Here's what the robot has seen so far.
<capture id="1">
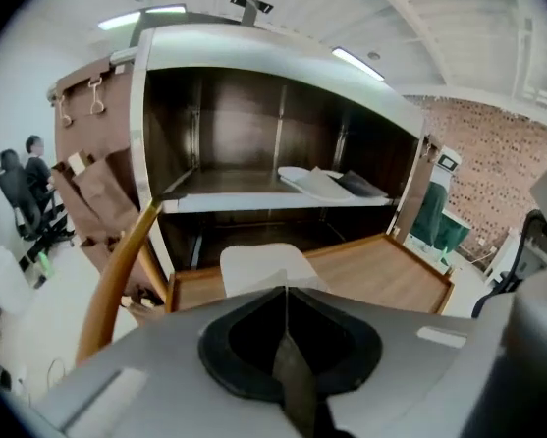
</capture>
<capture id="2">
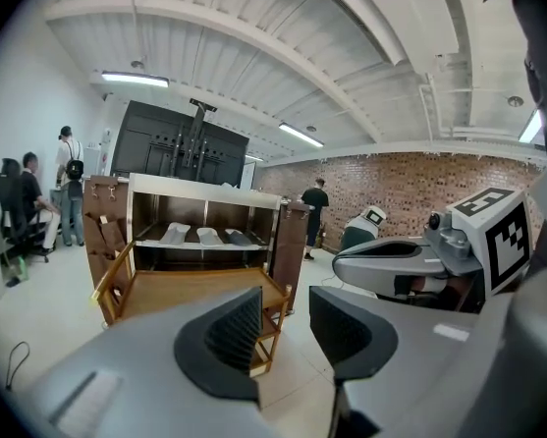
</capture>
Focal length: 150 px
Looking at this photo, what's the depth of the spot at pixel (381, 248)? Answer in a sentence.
The spot at pixel (381, 248) sits about 13 centimeters away.
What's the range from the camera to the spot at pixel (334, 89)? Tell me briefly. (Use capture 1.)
21 centimeters.
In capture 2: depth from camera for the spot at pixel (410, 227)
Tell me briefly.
Looks like 209 centimeters.
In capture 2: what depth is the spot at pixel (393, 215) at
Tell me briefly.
Roughly 239 centimeters.
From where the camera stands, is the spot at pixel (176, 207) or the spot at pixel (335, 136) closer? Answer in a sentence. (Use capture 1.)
The spot at pixel (176, 207) is nearer.
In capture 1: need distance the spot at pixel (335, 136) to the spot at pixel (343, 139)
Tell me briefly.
Around 5 centimeters, point to point.
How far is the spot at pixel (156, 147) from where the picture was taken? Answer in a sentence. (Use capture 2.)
The spot at pixel (156, 147) sits about 95 centimeters away.
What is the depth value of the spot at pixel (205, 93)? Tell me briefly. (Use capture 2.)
Close to 222 centimeters.
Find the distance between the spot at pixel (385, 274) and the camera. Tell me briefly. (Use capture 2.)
Looks like 10 centimeters.
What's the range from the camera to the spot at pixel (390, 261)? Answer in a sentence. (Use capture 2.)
The spot at pixel (390, 261) sits about 10 centimeters away.
